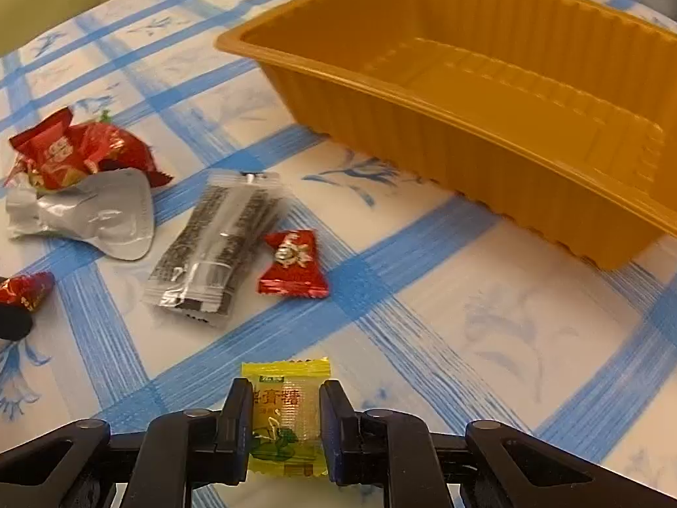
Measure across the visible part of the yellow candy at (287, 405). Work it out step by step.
Actual size ≈ 3.5 cm
Edge pixels: (285, 361), (292, 477)
Size in the image = sqrt((292 - 285)^2 + (477 - 361)^2) = 116 px
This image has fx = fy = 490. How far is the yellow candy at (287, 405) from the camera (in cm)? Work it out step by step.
Distance = focal length * actual size / size in the image = 490 * 3.5 / 116 = 14.8 cm
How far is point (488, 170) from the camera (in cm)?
21.1
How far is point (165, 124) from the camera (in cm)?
33.9
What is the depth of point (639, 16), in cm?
39.4
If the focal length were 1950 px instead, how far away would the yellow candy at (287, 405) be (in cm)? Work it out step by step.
Distance = focal length * actual size / size in the image = 1950 * 3.5 / 116 = 58.8 cm
